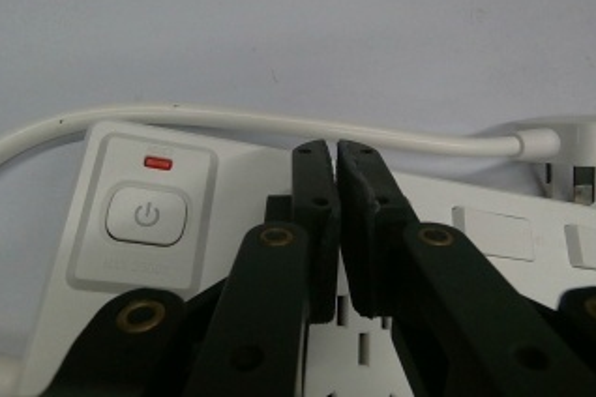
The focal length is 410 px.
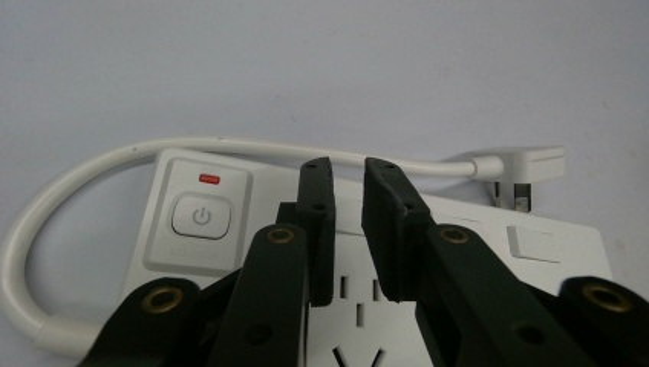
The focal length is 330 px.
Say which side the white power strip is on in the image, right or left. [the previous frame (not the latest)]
right
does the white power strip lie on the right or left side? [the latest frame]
left
